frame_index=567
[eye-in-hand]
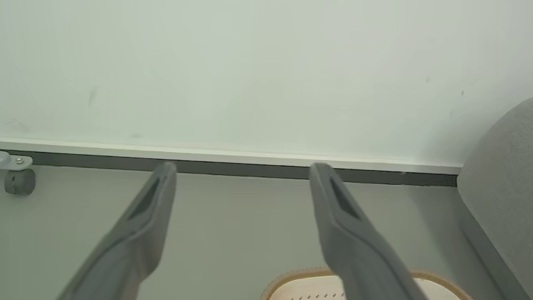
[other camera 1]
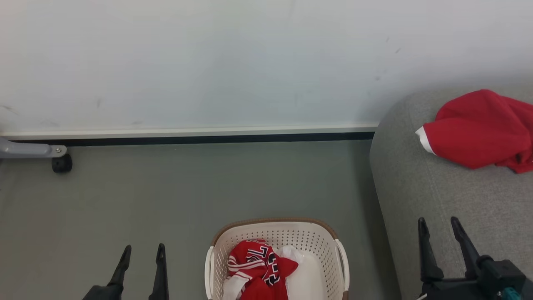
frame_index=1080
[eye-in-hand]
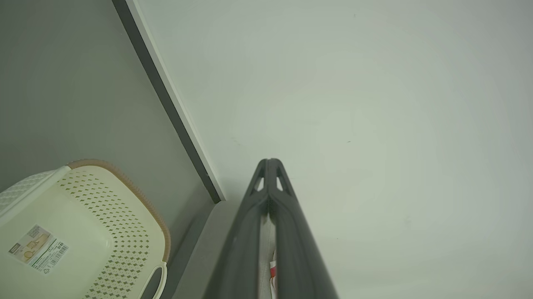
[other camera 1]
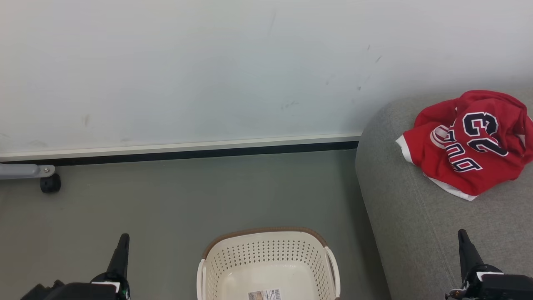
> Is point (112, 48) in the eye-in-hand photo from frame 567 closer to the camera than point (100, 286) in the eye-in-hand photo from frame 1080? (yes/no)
No.
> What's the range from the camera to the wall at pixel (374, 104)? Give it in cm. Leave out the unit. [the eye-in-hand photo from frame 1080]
56.3
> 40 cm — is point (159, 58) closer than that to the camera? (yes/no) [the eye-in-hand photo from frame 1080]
No.
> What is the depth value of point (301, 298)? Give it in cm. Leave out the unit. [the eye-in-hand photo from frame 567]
47.3
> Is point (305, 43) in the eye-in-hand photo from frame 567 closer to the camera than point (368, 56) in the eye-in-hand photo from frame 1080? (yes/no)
No.
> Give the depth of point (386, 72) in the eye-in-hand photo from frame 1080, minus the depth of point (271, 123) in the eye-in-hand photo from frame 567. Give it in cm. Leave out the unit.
-20.5
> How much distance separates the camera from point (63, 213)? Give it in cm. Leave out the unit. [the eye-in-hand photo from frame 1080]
36.7
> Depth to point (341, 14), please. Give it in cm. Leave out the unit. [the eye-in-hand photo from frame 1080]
46.9
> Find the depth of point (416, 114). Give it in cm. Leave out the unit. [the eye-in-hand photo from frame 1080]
54.8
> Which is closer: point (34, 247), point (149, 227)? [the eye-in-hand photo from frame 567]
point (149, 227)
